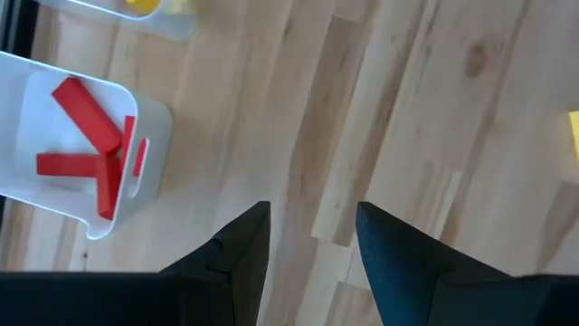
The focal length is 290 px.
Q1. what's the side-to-side gap from the fingers to the red bar block seen at column 79, row 104
[centimeters] Leave out the unit. Positive means right.
A1. -24.1

Q2. In the robot's wrist image, does the tool tip move up or down to aim at the red bar block seen at column 79, row 104?
A2. up

Q3. How far does the hand need to go straight ahead to be even with the red bar block seen at column 79, row 104? [centimeters] Leave out the unit.
A3. 22.0

